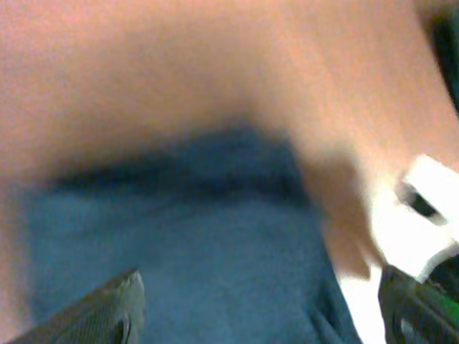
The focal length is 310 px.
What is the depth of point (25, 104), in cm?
25.1
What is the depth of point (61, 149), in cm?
25.7
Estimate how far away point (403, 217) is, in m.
0.36
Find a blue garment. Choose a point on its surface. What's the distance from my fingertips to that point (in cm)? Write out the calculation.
Where the fingertips would meet: pixel (261, 282), depth ≈ 9.5 cm
Blue garment: pixel (198, 214), depth ≈ 28.5 cm
Forward = object depth - fingertip depth = 28.5 - 9.5 = 19.0 cm
Right of the fingertips ≈ -6.0 cm
Down from the fingertips ≈ 0.5 cm
Straight-line distance = sqrt(forward^2 + right^2 + down^2) = sqrt(19.0^2 + (-6.0)^2 + 0.5^2) = 19.9 cm
